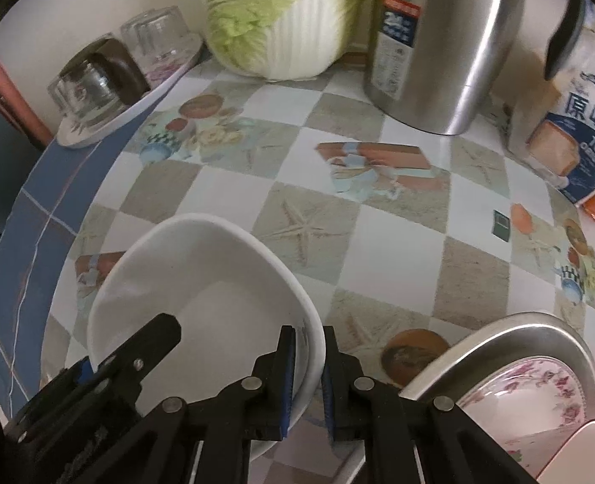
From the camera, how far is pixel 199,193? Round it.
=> That's 8 inches.
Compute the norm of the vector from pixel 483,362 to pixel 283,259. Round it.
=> 5 inches or so.
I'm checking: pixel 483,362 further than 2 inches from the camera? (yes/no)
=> yes
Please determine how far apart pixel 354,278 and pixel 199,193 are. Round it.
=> That's roughly 5 inches.
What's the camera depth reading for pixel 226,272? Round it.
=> Approximately 6 inches.
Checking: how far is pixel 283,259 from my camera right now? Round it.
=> The depth is 7 inches.
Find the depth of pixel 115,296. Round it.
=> Approximately 4 inches.
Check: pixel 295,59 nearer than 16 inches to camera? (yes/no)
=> yes
